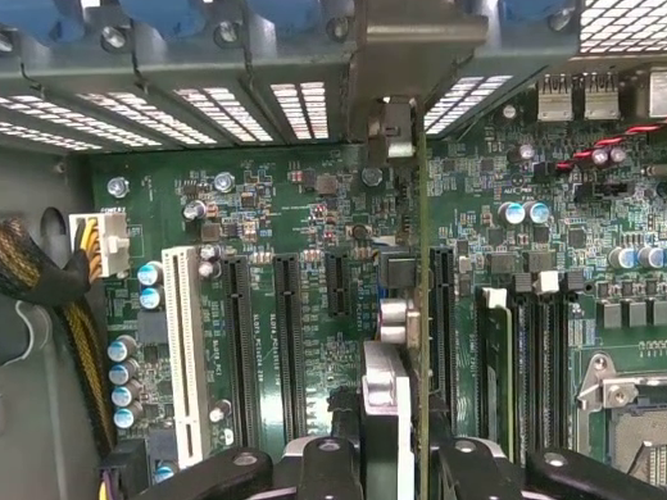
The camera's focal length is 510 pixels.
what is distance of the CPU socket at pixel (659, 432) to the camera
205 mm
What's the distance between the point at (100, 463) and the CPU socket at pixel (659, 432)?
227 mm
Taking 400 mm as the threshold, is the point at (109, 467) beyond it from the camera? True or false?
false
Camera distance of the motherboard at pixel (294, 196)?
202 mm
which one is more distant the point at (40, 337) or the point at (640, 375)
the point at (640, 375)
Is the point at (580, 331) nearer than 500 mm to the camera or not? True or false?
true
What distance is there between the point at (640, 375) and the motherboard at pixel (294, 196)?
162 mm
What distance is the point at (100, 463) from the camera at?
194 mm
